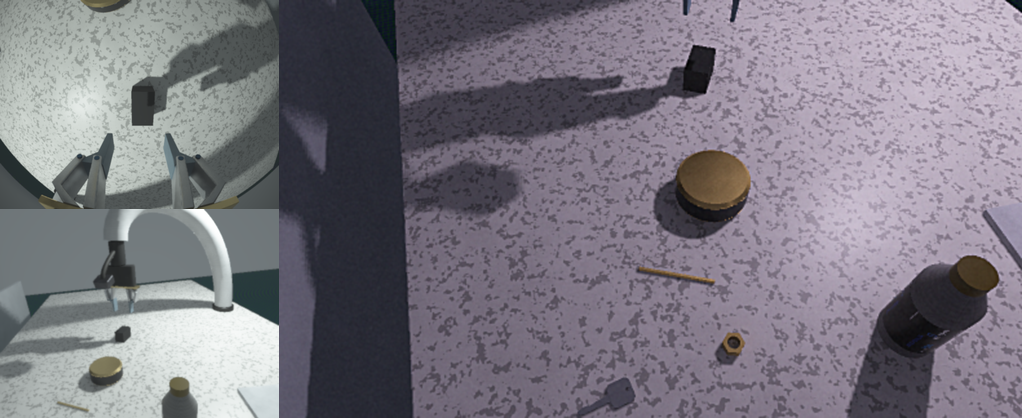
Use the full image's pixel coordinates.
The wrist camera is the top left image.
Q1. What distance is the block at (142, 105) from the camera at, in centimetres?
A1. 18.3 centimetres

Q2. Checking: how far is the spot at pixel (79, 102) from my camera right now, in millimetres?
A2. 220 millimetres

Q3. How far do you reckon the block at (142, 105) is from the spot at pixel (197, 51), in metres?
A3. 0.130 metres

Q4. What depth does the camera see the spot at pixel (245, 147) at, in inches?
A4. 10.7 inches

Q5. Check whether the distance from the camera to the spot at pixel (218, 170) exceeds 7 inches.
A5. yes

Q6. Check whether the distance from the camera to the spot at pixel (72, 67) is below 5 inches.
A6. no

